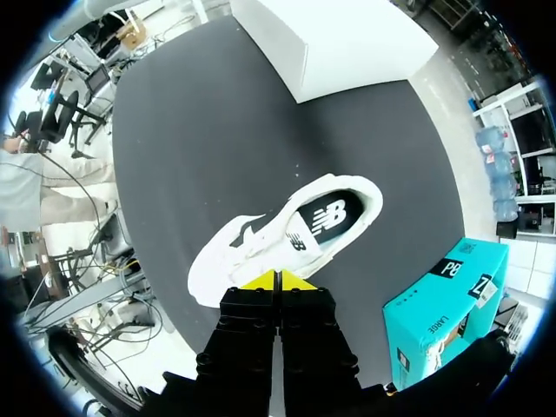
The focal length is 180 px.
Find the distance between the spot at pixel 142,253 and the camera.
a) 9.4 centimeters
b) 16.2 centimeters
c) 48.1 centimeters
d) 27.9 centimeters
d
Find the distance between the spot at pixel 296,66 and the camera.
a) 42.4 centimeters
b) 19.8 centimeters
b
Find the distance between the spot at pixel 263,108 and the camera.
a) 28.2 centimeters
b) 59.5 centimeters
a
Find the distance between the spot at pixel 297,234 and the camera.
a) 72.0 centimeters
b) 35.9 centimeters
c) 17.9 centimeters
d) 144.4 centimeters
c
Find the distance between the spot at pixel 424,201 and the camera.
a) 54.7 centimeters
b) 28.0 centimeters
b
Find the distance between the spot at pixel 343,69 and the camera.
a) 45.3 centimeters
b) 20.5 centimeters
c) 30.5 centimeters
b
